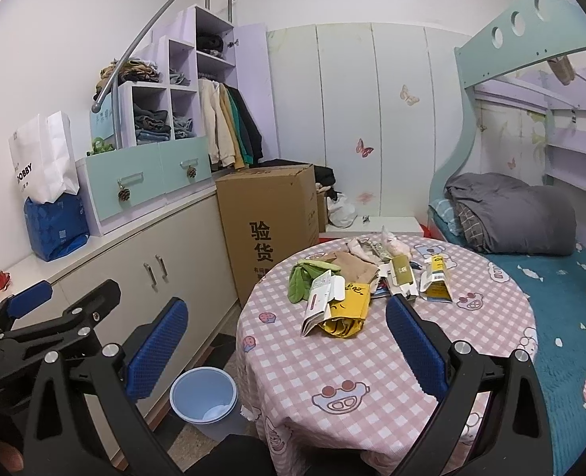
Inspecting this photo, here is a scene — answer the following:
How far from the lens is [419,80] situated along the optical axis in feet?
4.044

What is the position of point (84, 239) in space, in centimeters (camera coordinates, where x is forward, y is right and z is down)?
(63.8, -74.1, 1.4)

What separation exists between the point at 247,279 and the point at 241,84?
1.329 m

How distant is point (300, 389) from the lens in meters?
0.257

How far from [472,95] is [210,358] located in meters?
2.285

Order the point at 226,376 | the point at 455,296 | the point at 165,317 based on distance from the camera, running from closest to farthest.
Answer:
1. the point at 165,317
2. the point at 455,296
3. the point at 226,376

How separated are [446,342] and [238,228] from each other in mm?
1190

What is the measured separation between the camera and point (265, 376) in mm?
280

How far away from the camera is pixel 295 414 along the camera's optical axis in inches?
8.79

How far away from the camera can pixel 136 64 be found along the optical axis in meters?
0.700

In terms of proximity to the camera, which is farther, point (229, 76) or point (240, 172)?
point (229, 76)

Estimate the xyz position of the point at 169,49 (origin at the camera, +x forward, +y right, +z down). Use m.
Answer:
(0.894, -0.661, -1.006)

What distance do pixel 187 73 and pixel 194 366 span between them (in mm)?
1560

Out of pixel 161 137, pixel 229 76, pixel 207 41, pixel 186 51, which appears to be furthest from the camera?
pixel 229 76

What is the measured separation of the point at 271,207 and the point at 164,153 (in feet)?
1.813

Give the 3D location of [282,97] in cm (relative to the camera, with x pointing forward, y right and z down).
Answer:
(152.8, -7.2, -99.1)

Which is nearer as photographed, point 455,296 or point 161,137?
point 455,296

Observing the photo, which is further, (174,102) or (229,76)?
(229,76)

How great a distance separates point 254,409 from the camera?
34.4 centimetres

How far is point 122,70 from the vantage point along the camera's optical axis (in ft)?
2.135

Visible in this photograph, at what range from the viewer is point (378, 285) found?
41.4 cm

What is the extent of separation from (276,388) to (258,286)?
246 mm

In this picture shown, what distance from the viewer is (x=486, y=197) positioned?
1015mm
